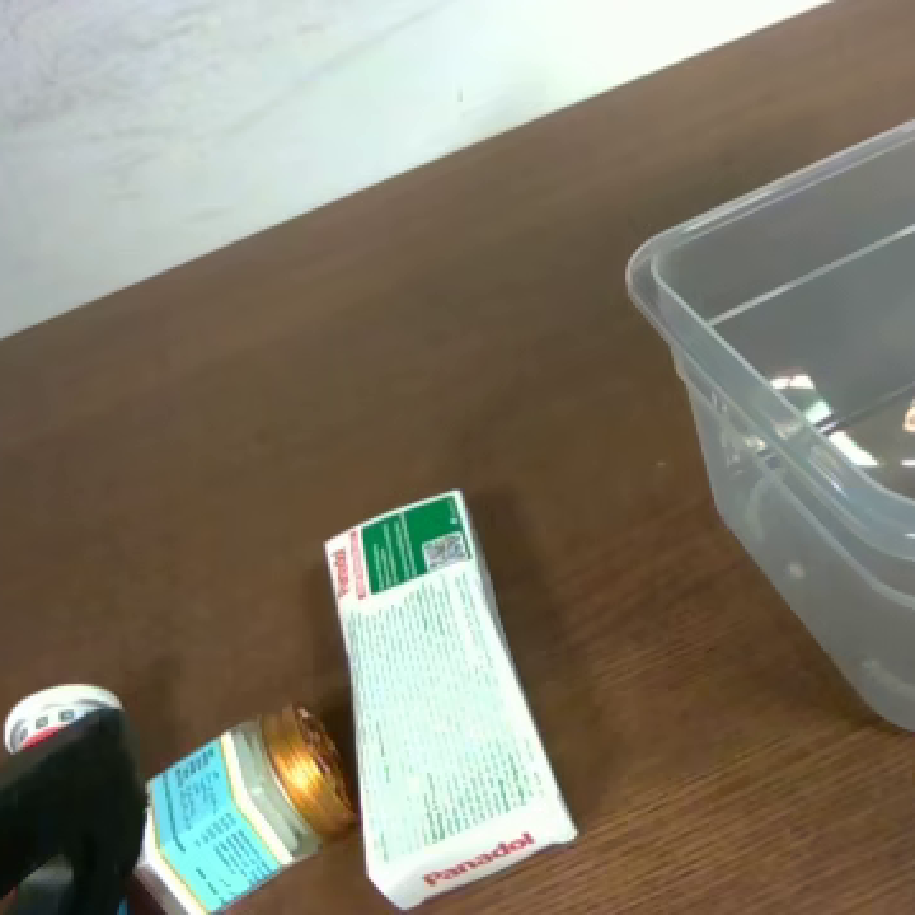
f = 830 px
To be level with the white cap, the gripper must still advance 12.8 centimeters.
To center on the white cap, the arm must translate left.
